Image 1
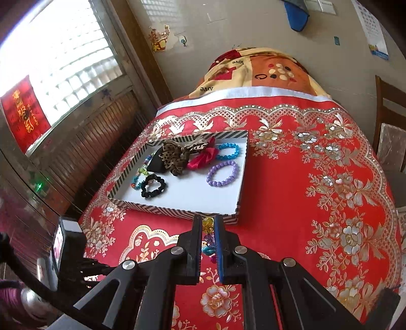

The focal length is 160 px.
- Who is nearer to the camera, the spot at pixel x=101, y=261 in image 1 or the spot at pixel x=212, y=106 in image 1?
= spot at pixel x=101, y=261 in image 1
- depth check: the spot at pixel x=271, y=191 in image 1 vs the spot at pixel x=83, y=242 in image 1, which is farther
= spot at pixel x=271, y=191 in image 1
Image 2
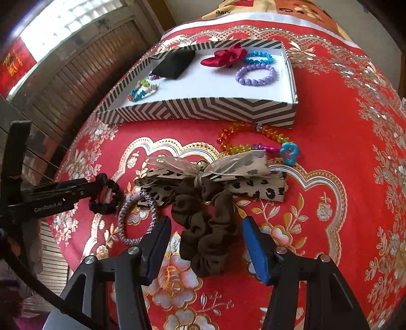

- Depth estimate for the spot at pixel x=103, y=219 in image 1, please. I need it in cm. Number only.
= 36.1
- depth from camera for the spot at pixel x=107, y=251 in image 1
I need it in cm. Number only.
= 28.4
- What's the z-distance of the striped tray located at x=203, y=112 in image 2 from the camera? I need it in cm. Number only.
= 16.6
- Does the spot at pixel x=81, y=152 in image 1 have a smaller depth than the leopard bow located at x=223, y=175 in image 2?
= No
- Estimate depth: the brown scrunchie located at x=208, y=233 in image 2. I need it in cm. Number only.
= 11.2
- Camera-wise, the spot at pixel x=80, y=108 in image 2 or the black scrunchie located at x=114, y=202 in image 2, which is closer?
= black scrunchie located at x=114, y=202 in image 2
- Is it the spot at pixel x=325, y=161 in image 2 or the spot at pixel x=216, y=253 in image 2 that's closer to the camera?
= spot at pixel x=216, y=253 in image 2
